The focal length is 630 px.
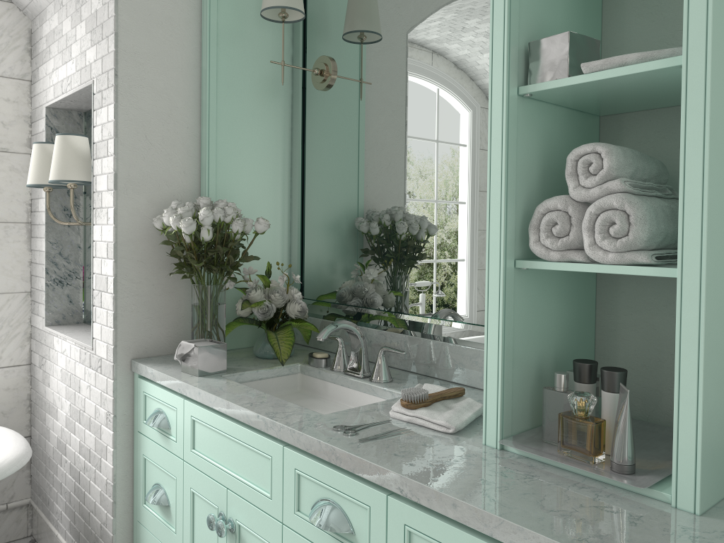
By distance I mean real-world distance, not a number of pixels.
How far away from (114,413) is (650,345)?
1926 mm

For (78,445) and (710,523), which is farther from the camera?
(78,445)

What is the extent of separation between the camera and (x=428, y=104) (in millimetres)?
2250

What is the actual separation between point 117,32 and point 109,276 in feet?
3.07

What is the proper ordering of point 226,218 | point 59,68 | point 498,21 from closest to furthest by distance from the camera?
point 498,21 < point 226,218 < point 59,68

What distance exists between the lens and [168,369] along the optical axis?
230 centimetres

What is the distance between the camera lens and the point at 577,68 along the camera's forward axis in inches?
56.0

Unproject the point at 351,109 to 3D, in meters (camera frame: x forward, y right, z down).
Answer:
(2.57, -0.05, -0.56)

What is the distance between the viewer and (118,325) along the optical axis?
2.43 meters

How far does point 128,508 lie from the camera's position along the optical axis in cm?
248

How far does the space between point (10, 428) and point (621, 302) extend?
10.1ft

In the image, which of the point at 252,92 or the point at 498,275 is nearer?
the point at 498,275

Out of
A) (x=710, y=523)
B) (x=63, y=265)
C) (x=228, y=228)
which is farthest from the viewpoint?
(x=63, y=265)

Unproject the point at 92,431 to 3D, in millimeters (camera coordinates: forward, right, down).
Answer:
(2606, -1122, 776)

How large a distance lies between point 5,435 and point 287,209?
156cm

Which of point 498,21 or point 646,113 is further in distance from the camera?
point 646,113

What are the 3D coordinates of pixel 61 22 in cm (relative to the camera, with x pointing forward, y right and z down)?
(289, -139, -103)

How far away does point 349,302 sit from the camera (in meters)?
2.59

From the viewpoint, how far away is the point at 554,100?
1.56 metres

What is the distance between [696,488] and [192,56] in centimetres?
232

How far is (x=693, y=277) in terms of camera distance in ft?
3.81

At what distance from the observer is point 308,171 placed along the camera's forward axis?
279cm

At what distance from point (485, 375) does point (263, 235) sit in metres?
1.51
